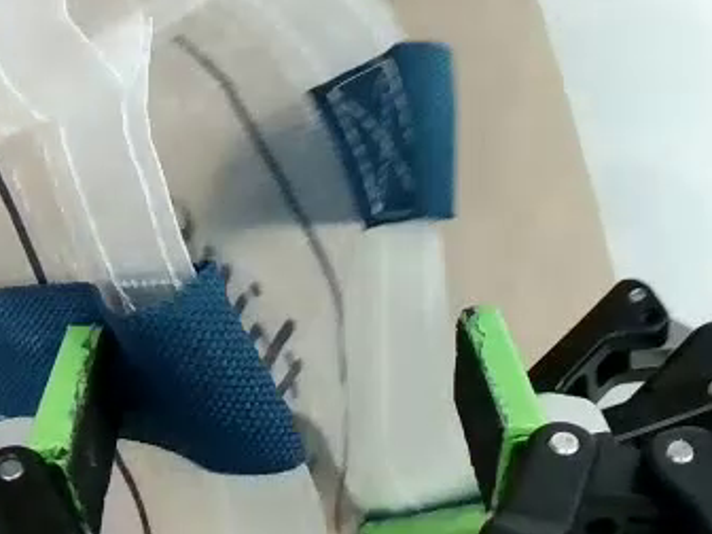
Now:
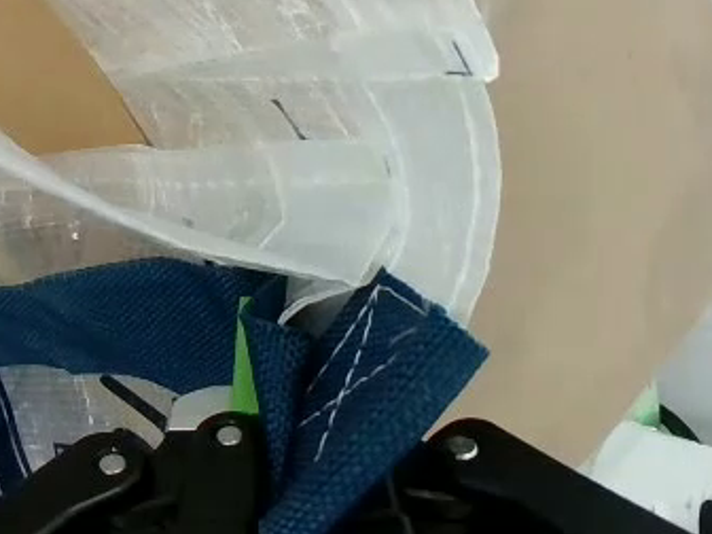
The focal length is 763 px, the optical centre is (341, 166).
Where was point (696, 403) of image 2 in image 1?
hidden
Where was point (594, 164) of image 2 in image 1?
[457, 229]
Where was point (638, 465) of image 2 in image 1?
hidden
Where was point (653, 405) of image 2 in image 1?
hidden
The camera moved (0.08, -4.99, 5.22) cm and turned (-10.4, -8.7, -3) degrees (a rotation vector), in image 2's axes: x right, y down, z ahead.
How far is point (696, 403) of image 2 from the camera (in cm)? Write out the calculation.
Same point in image 1: hidden, so can't triangulate
Depth by eye ≈ 140.9 cm
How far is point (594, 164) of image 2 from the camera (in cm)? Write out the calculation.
Same point in image 1: (457, 229)
Lens distortion: too large to triangulate
Depth by eye ≈ 54.3 cm
